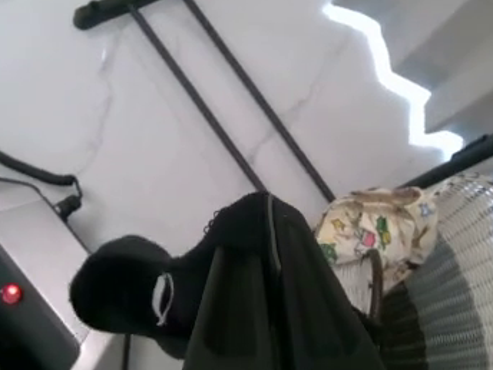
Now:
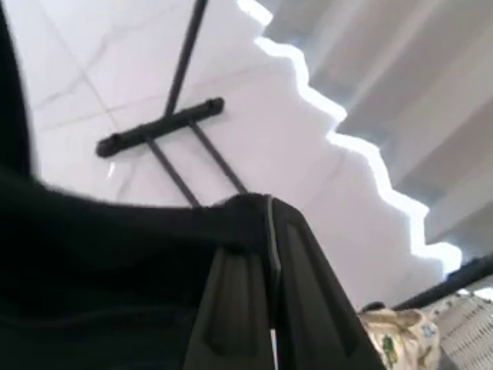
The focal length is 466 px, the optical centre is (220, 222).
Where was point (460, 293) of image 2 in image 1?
[463, 174]
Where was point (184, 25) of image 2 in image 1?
out of view
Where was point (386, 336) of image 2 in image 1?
[380, 216]
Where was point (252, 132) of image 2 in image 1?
[248, 2]
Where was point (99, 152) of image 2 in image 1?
[77, 23]
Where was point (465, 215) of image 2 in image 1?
[475, 97]
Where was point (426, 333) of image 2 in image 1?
[423, 212]
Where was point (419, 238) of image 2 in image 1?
[418, 127]
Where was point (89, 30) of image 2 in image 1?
out of view
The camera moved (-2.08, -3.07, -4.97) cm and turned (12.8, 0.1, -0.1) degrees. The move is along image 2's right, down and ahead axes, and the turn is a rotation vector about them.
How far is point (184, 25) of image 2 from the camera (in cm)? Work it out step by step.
Match in image 1: out of view, so can't triangulate
Estimated depth ≈ 145.7 cm
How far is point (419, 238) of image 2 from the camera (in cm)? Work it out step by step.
Match in image 1: (418, 127)
Lens distortion: small
Without the rotation = (418, 127) rotated by (-12.8, -0.1, 0.1) degrees = (413, 233)
Disparity in x = 413 - 419 = -6 px, too small to triangulate
Estimated depth ≈ 136.6 cm
